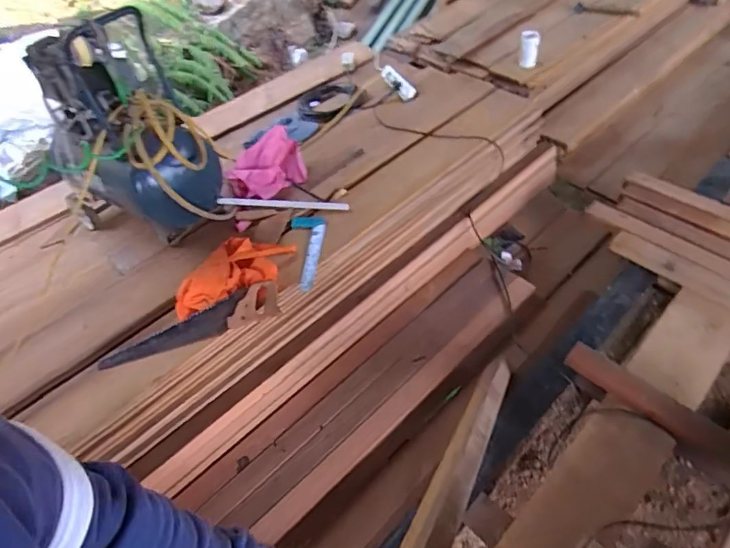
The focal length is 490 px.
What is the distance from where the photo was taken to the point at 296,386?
149.6 cm

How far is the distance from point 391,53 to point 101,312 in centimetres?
184.2

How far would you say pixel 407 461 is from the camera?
4.636 ft

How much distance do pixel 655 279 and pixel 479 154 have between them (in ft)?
2.387

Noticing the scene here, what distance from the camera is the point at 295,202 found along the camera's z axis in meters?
1.628

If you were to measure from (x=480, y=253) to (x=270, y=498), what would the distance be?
3.606 feet

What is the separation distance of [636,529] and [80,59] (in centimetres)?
174.1

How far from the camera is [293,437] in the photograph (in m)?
1.438

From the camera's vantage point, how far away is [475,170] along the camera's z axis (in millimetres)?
1849

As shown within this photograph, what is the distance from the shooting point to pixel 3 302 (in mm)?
1630

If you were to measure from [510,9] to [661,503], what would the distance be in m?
2.372

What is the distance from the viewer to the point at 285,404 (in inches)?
58.03

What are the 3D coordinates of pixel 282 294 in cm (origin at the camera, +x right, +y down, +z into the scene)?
(-23.8, 5.8, 142.5)

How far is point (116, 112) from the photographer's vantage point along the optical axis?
1.347m

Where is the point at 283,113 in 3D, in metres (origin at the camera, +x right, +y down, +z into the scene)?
(-0.351, -0.686, 2.118)

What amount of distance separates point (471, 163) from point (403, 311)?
60.6 centimetres

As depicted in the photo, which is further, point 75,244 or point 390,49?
point 390,49

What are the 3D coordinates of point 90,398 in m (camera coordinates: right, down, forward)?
(-0.696, 0.316, 1.253)

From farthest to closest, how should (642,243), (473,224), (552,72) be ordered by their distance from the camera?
(552,72), (473,224), (642,243)

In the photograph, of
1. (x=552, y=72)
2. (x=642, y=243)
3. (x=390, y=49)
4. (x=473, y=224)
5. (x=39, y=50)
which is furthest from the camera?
(x=390, y=49)

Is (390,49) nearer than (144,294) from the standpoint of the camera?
No

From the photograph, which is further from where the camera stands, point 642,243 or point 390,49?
point 390,49

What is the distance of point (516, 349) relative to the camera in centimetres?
153.3
